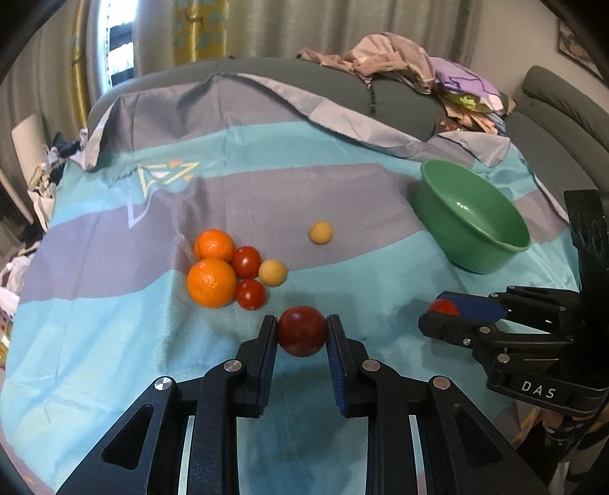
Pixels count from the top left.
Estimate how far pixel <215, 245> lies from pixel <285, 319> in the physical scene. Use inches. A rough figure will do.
5 inches
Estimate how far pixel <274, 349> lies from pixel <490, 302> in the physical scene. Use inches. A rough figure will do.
6 inches
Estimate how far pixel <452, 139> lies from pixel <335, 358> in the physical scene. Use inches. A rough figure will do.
28 inches
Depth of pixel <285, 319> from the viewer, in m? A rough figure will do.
0.11 meters
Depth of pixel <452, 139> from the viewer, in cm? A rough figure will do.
51 centimeters
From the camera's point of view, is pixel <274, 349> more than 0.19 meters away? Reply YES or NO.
NO
